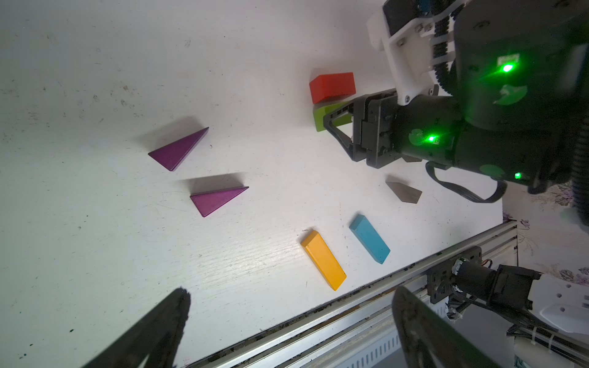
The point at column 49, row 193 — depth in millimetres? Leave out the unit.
193

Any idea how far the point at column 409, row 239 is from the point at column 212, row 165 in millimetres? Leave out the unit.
389

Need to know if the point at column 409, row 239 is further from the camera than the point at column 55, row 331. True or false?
true

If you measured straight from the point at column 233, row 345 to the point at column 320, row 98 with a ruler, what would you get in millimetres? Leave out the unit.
333

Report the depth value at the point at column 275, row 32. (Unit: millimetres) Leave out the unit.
280

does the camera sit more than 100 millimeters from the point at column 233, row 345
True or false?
true

